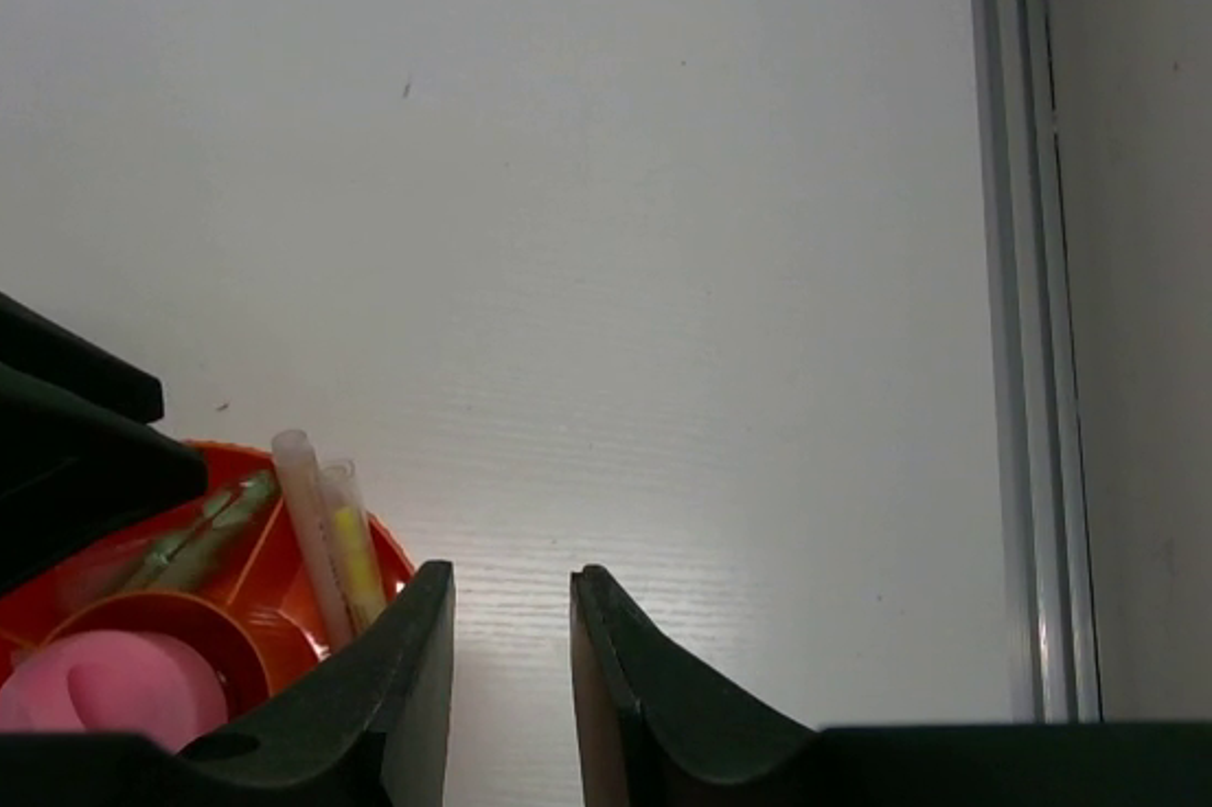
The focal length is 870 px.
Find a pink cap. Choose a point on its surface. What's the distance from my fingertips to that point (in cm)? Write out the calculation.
Where the fingertips would meet: pixel (510, 579), depth ~ 14.9 cm
Pink cap: pixel (108, 678), depth ~ 17.2 cm
Ahead = object depth - fingertip depth = 17.2 - 14.9 = 2.3 cm
Right of the fingertips ~ -8.1 cm
Down from the fingertips ~ 2.4 cm
Straight-line distance = sqrt(ahead**2 + right**2 + down**2) = sqrt(2.3**2 + (-8.1)**2 + 2.4**2) = 8.8 cm
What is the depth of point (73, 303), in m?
0.346
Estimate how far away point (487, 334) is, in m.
0.361
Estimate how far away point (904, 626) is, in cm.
35.2
